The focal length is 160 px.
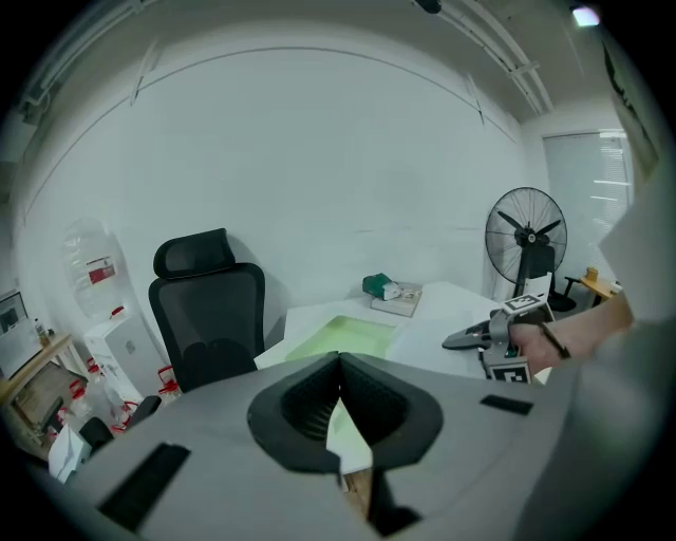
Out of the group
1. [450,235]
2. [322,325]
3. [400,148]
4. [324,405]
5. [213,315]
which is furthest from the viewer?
[450,235]

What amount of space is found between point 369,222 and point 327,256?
0.855 feet

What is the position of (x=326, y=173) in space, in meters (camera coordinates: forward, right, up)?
(0.649, -0.049, 0.437)

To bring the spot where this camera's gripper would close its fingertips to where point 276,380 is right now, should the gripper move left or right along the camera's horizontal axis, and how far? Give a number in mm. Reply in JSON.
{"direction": "left", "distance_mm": 38}

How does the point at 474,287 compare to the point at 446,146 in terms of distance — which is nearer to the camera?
the point at 446,146

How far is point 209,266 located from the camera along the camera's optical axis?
1.718ft

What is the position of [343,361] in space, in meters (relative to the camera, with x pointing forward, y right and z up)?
(0.095, 0.004, -0.059)

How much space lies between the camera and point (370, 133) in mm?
644

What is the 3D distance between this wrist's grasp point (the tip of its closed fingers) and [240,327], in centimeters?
62.6

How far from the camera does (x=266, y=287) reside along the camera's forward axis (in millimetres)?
694

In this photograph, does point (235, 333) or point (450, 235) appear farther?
point (450, 235)

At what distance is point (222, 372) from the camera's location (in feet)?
1.692

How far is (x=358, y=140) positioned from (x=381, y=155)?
14.0 centimetres

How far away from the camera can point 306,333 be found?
1.436 feet

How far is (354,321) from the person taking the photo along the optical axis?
1.657 ft

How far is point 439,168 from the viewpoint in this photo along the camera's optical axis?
0.784 meters

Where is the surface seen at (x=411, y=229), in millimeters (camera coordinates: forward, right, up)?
(818, 405, 228)

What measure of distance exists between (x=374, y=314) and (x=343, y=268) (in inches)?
10.39

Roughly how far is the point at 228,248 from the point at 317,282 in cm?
40.7

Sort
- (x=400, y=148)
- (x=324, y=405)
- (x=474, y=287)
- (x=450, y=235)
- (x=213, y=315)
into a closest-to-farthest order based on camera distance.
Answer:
(x=324, y=405) < (x=213, y=315) < (x=400, y=148) < (x=450, y=235) < (x=474, y=287)

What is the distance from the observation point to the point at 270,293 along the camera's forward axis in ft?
2.312

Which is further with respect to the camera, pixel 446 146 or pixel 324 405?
pixel 446 146

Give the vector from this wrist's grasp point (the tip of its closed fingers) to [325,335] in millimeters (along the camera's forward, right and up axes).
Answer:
(374, -46, -151)

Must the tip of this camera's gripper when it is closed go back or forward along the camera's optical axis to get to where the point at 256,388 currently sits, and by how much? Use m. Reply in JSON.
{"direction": "back", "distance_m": 0.052}

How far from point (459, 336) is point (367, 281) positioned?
1.647 feet

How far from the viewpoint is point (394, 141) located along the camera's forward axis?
0.681 m

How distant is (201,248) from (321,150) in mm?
661
